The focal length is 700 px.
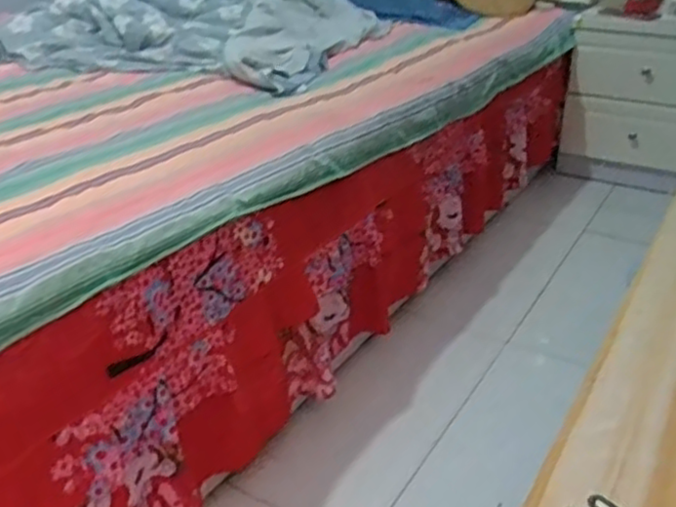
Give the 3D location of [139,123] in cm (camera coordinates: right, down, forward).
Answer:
(-34.1, -22.3, 119.6)

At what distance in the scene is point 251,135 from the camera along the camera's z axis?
1.139 meters

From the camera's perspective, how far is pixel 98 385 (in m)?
0.830

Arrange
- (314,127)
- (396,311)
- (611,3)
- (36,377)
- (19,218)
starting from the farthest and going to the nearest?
(611,3)
(396,311)
(314,127)
(19,218)
(36,377)

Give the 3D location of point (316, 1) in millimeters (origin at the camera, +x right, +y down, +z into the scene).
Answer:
(-61, -721, 1983)

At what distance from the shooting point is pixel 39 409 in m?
0.774

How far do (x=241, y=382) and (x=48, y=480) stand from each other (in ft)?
0.984

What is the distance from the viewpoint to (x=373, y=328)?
53.13 inches

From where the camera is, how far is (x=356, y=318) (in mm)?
1360

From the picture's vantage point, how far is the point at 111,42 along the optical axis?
167.6cm

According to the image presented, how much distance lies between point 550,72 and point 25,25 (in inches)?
56.42

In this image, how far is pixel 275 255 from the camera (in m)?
1.048

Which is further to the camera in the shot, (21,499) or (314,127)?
(314,127)

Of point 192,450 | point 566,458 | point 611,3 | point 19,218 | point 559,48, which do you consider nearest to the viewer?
point 566,458

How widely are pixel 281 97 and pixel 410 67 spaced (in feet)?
1.074

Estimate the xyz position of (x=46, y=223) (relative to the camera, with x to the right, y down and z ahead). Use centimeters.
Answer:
(-35.2, -3.6, 84.5)

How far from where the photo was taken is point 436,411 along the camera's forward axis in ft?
4.072

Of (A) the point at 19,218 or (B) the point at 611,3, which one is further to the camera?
(B) the point at 611,3

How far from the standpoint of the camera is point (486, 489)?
1.114 meters

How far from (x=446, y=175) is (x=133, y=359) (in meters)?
0.880

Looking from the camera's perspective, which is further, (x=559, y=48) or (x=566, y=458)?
(x=559, y=48)

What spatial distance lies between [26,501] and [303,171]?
596 mm

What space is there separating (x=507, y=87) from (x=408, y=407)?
91.5 cm
